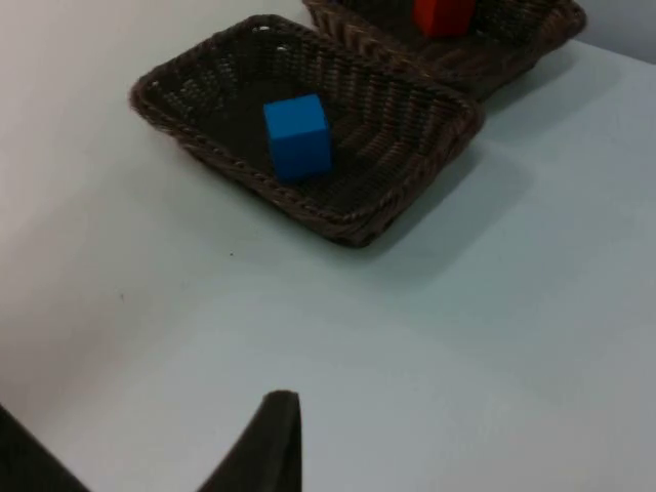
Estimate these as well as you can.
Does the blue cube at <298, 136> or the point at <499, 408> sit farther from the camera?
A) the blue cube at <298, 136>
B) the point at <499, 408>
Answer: A) the blue cube at <298, 136>
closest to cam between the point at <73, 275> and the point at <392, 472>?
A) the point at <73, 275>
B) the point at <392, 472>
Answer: B) the point at <392, 472>
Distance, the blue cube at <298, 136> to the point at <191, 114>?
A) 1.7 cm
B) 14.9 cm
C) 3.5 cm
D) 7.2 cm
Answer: B) 14.9 cm
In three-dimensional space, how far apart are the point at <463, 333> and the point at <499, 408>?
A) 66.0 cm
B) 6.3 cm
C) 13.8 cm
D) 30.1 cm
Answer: B) 6.3 cm
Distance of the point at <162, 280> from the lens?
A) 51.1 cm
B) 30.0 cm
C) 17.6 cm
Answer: A) 51.1 cm
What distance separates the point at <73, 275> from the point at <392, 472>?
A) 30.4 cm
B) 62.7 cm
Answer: A) 30.4 cm
